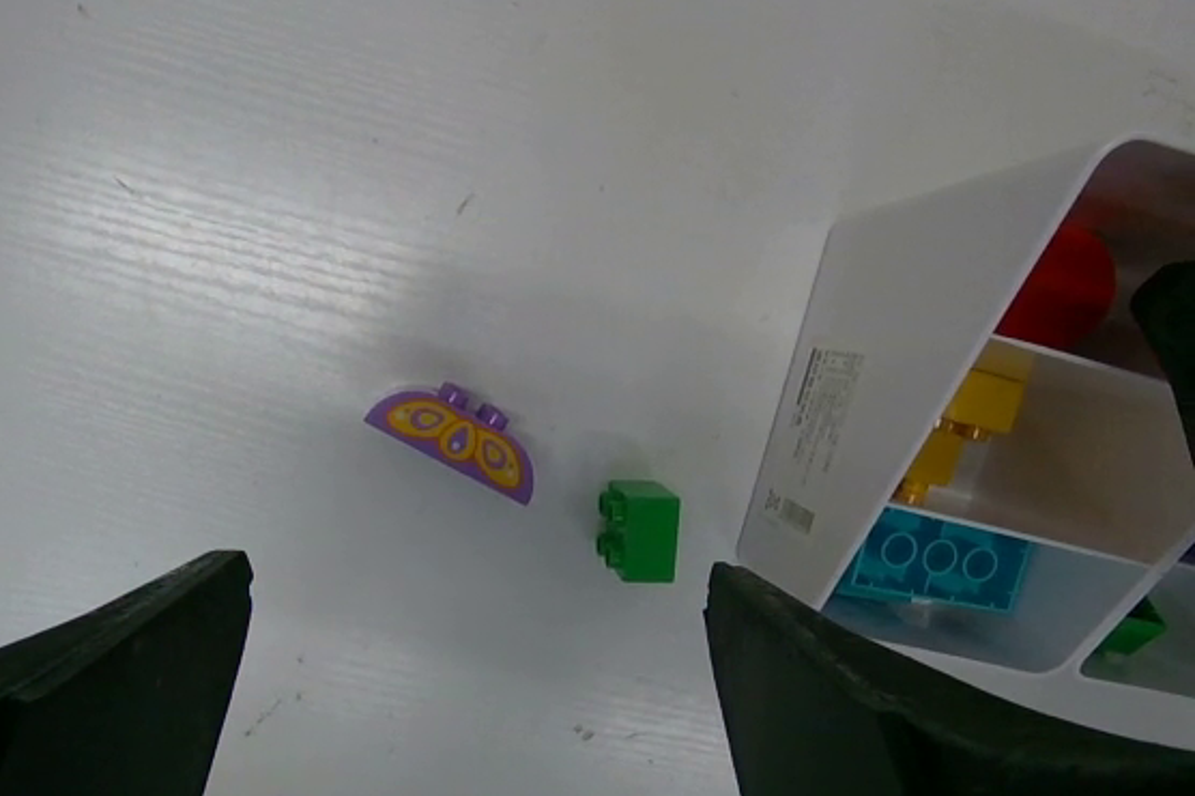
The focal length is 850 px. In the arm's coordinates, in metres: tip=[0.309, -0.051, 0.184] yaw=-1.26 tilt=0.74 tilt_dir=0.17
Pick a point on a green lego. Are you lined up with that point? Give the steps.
Green lego: pixel (639, 541)
Where the gripper would land, going straight down: (434, 459)
Error right in the picture ≈ 0.070 m
Error up in the picture ≈ -0.026 m
Picture right, in the arm's axes = (cos(yaw), sin(yaw)) = (cos(-1.26), sin(-1.26)) = (0.306, -0.952)
Picture up, in the arm's axes = (-sin(yaw), cos(yaw)) = (0.952, 0.306)
Move = error right · picture right + error up · picture up = 0.070 · (0.306, -0.952) + (-0.026) · (0.952, 0.306) = (-0.003, -0.075) m
Target = tip + move = (0.309, -0.051) + (-0.003, -0.075) = (0.306, -0.126) m
Distance to move = √((-0.003)² + (-0.075)²) = 0.075 m
Lined up (within 0.02 m)? 0.075 ≥ 0.02, so no
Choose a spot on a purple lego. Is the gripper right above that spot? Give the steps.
Purple lego: pixel (433, 422)
Where the gripper would land, going straight down: (434, 459)
Error right in the picture ≈ -0.002 m
Error up in the picture ≈ 0.016 m
Picture right, in the arm's axes = (cos(yaw), sin(yaw)) = (cos(-1.26), sin(-1.26)) = (0.306, -0.952)
Picture up, in the arm's axes = (-sin(yaw), cos(yaw)) = (0.952, 0.306)
Move = error right · picture right + error up · picture up = -0.002 · (0.306, -0.952) + 0.016 · (0.952, 0.306) = (0.015, 0.007) m
Target = tip + move = (0.309, -0.051) + (0.015, 0.007) = (0.324, -0.044) m
Distance to move = √(0.015² + 0.007²) = 0.017 m
Lined up (within 0.02 m)? 0.017 < 0.02, so yes
